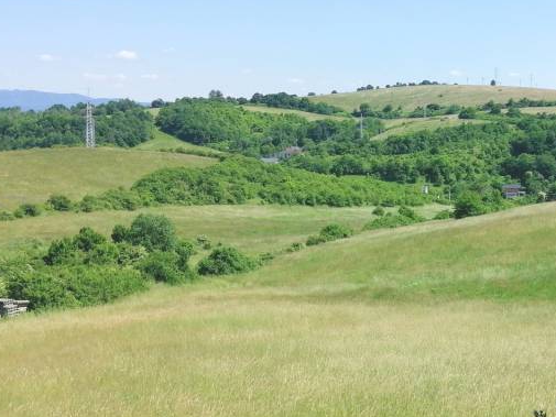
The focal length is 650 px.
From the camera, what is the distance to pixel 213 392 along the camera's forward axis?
11.6 metres

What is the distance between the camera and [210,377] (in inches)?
512

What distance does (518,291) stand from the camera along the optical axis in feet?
112

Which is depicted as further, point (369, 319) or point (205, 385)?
point (369, 319)

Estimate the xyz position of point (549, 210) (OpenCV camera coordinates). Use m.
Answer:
(22.29, 0.17, 50.79)

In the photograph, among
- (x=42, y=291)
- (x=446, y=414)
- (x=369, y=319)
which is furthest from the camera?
(x=42, y=291)

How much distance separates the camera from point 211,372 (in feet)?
44.6

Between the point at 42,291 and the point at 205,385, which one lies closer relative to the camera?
the point at 205,385

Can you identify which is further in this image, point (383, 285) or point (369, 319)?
point (383, 285)

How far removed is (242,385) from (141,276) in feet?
117

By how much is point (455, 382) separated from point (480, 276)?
27559 millimetres

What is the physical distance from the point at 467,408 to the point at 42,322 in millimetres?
19796

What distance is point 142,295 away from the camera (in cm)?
4104

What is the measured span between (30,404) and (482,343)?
470 inches

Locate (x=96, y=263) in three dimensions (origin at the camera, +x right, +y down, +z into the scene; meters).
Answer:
(-13.19, 4.15, 50.85)

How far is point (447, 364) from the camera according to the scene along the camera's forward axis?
46.8 feet

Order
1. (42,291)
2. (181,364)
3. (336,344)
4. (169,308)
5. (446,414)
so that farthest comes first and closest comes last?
(42,291)
(169,308)
(336,344)
(181,364)
(446,414)

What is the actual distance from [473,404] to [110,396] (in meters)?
6.07

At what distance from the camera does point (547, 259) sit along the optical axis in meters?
38.1

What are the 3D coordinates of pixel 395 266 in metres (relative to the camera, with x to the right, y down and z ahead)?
(8.09, 4.01, 43.73)

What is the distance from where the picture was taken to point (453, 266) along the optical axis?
4098 cm

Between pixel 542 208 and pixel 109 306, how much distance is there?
36.6m

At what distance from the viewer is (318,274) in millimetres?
46289
